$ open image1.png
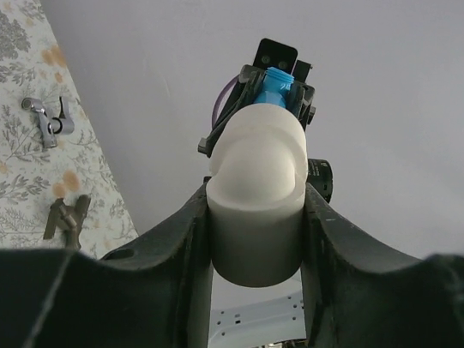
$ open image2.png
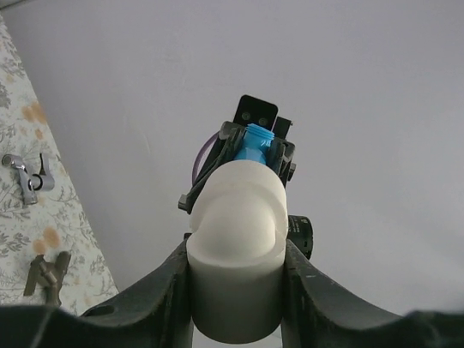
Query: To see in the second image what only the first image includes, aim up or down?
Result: Down.
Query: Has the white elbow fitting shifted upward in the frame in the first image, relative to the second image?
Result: Yes.
